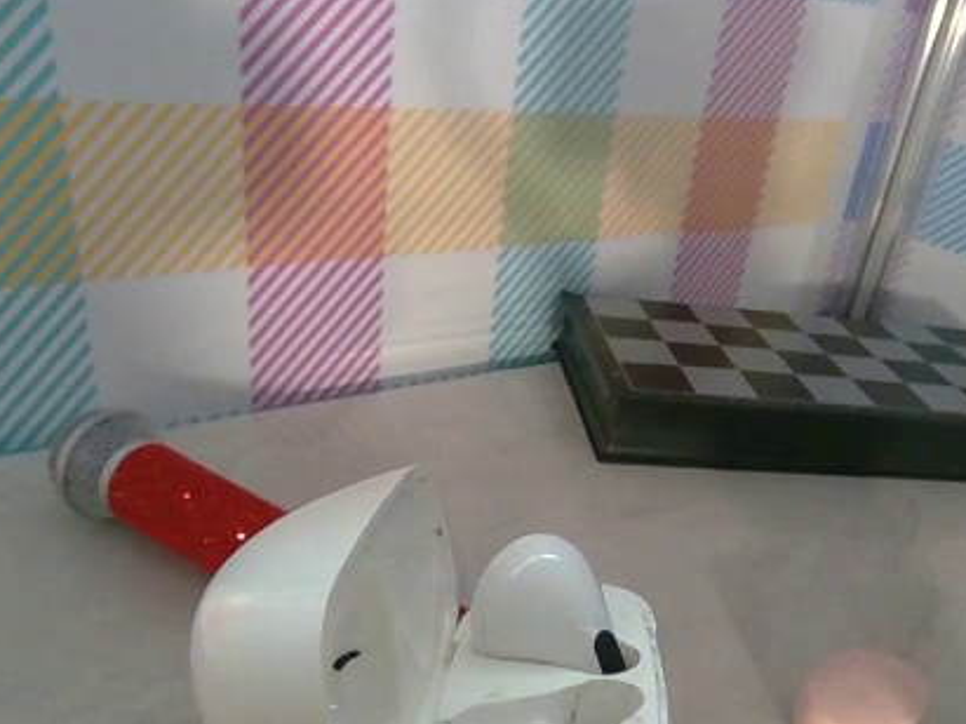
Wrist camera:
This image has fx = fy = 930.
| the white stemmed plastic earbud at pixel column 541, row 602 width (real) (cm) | 1.2 |
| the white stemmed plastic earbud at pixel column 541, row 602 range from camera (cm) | 8.5 |
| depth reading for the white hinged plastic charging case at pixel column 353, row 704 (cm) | 6.7 |
